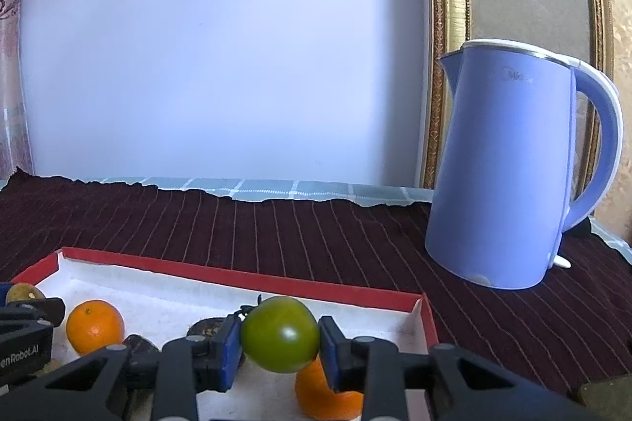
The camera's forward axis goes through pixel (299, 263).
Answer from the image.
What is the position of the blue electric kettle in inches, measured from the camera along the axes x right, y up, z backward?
8.0, 2.4, -10.9
